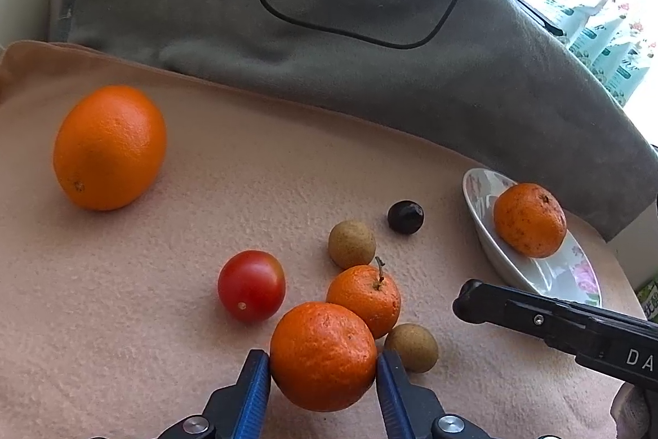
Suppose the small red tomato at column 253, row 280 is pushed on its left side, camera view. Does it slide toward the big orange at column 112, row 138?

no

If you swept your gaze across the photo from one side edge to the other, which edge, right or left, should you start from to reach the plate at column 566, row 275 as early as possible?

right

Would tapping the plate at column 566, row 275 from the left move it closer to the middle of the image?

no

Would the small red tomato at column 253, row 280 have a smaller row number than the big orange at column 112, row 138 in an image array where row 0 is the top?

no

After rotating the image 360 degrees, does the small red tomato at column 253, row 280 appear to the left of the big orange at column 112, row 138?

no

